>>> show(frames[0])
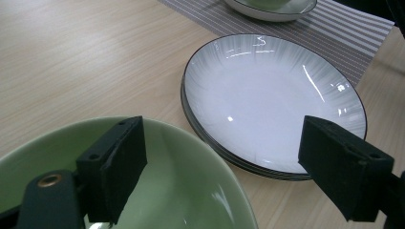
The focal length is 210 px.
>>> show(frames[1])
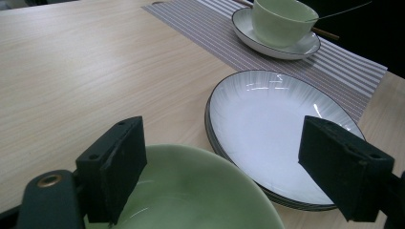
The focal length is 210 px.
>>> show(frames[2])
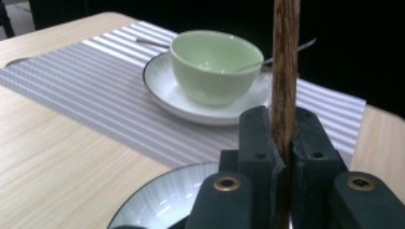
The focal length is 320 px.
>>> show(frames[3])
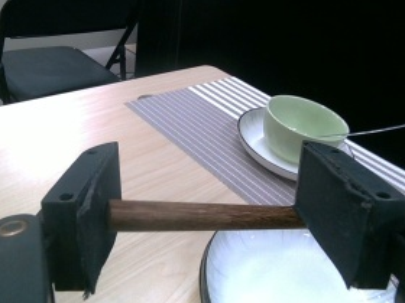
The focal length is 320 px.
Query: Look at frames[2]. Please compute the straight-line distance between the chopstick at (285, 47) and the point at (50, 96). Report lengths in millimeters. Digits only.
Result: 387
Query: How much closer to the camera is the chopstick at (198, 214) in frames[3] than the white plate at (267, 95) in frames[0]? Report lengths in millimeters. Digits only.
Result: 142
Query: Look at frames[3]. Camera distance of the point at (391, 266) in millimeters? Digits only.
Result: 74
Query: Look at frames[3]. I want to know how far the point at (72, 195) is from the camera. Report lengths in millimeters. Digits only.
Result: 68
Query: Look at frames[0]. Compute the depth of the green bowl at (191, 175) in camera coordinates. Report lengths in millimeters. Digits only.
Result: 124
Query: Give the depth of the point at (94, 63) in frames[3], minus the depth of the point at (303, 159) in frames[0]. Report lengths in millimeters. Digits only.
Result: 1047
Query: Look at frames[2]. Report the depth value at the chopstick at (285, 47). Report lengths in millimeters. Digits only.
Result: 80
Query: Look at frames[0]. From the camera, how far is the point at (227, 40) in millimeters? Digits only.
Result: 246
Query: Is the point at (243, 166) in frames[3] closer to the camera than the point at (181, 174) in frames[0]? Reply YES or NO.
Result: NO.
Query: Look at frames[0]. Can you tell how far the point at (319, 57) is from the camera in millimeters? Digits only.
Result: 243
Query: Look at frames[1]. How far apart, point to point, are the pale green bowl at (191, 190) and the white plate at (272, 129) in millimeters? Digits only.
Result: 144
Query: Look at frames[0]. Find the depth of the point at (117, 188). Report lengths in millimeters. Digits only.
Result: 70
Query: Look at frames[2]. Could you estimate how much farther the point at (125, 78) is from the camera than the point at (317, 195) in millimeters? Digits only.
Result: 390
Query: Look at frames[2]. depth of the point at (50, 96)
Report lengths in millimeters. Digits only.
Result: 410
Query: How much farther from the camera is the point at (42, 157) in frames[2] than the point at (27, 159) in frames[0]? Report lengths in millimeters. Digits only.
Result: 235
